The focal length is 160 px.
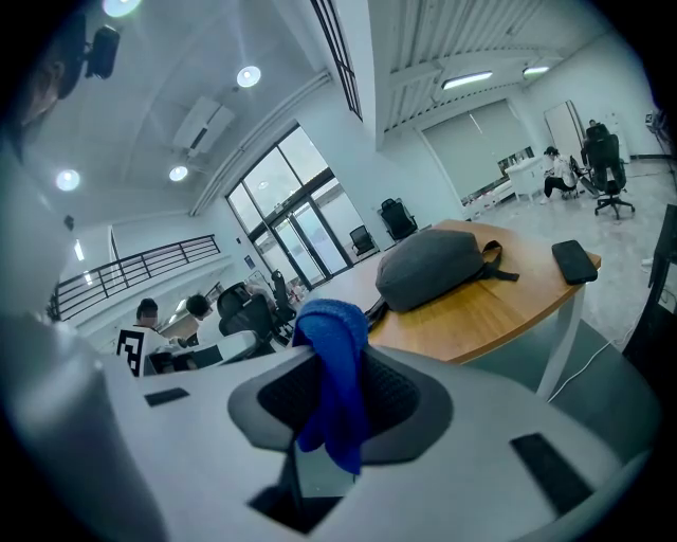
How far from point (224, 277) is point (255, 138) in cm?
516.7

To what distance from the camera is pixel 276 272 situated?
256.6 cm

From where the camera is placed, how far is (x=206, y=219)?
504.1 centimetres

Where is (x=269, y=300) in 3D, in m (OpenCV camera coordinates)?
(-1.004, 0.470, 2.142)

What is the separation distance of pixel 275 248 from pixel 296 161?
2.785 metres

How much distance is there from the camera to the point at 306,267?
5.040 m

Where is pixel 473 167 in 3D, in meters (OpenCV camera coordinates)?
(3.295, -2.452, 2.871)

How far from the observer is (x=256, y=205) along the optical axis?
4773mm

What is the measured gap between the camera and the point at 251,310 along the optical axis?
110.9 cm

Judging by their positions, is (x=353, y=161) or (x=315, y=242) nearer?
(x=353, y=161)

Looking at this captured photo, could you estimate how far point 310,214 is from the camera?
177.36 inches

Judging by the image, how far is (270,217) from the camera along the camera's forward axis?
15.471ft

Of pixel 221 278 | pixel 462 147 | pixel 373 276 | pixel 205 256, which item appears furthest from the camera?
pixel 221 278

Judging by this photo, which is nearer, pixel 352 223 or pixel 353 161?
pixel 353 161

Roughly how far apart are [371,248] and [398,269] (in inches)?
141.50

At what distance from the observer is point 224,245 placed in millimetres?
5151

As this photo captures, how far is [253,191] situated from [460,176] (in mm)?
6078

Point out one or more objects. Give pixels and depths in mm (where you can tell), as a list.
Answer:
- backpack [438, 267]: 358 mm
- cloth [335, 376]
